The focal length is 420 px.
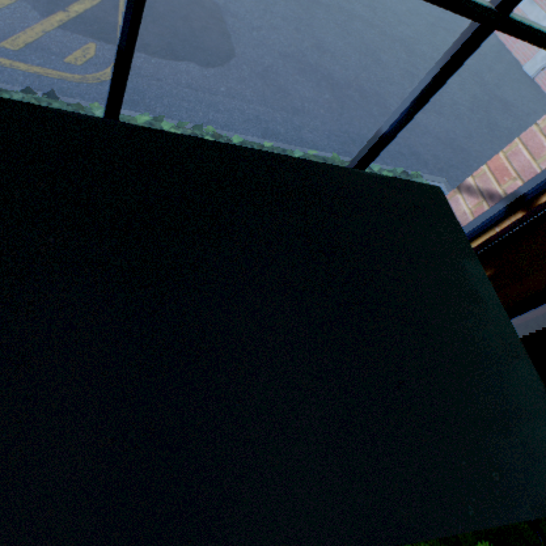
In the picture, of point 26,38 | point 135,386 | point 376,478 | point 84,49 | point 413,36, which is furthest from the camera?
point 413,36

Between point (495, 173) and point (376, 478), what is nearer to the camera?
point (376, 478)

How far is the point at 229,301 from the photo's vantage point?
35.0 inches

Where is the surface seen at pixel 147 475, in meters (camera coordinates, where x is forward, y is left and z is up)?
(0.67, 0.20, -0.31)

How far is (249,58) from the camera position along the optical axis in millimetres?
5909

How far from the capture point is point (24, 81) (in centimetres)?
385

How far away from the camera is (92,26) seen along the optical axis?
185 inches

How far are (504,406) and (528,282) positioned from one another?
1648mm

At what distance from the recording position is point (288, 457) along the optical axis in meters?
0.80

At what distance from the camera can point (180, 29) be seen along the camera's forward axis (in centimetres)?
550

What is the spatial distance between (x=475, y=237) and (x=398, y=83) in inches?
239

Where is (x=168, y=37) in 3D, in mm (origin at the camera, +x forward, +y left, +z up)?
(5290, 1447, 3260)

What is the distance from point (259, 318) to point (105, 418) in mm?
355

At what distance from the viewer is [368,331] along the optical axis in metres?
1.03

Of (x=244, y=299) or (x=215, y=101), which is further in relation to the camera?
(x=215, y=101)

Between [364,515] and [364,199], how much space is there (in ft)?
2.61

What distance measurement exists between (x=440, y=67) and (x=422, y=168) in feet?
17.2

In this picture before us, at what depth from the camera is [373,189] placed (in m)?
1.32

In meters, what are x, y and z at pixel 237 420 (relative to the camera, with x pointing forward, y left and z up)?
(0.78, 0.07, -0.26)

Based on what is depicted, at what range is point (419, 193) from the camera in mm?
1424

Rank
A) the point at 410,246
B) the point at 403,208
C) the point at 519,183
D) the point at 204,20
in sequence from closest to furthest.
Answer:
1. the point at 410,246
2. the point at 403,208
3. the point at 519,183
4. the point at 204,20

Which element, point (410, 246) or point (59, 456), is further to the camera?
point (410, 246)

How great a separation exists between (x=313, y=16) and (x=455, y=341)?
8272 millimetres
